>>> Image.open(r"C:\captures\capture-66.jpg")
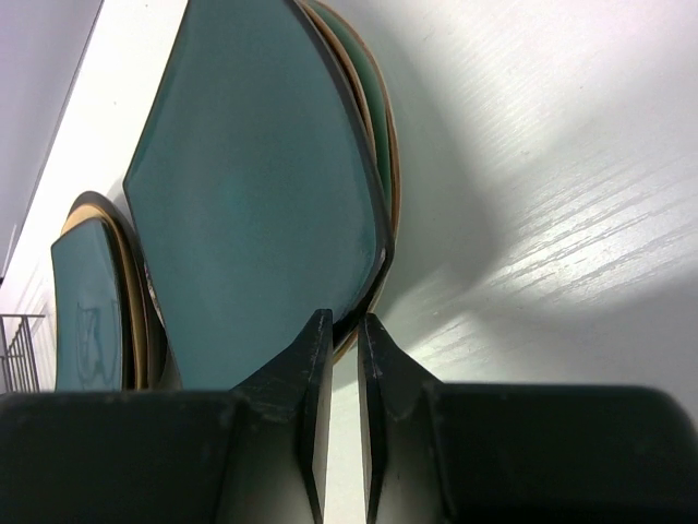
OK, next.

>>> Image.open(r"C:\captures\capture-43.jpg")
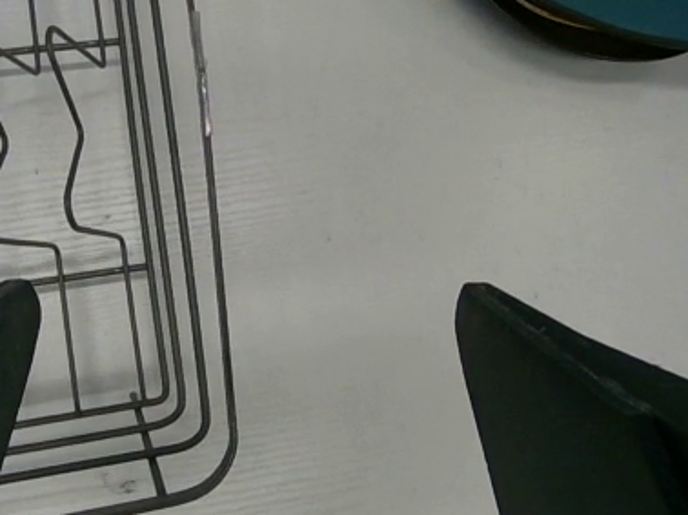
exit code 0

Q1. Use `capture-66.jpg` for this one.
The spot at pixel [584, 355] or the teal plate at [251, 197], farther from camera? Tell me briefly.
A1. Farther: the teal plate at [251, 197]

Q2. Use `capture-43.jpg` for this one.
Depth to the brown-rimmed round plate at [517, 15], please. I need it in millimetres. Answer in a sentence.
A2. Its depth is about 365mm.

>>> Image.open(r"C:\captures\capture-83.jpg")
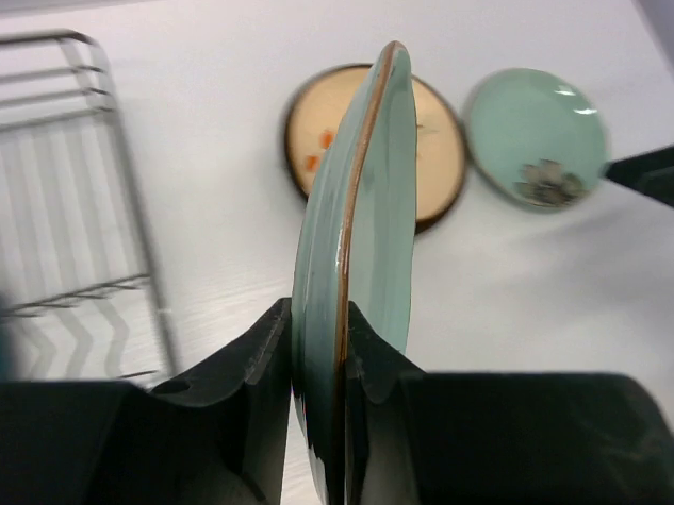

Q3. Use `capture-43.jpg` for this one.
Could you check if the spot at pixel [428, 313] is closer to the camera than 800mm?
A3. Yes

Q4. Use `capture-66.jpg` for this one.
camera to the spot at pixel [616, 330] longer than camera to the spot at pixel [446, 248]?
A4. No

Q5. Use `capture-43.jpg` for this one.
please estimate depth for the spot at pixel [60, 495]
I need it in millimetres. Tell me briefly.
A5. 327mm or so.

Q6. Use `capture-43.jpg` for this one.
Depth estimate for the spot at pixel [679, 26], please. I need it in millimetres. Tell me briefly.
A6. 372mm from the camera.

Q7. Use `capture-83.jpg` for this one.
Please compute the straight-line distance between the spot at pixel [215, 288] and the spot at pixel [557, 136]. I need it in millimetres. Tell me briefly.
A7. ~488mm

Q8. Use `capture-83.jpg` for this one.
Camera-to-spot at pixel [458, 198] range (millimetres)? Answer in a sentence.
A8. Its depth is about 484mm.

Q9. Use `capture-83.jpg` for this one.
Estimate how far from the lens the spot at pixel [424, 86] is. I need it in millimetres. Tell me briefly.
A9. 505mm.

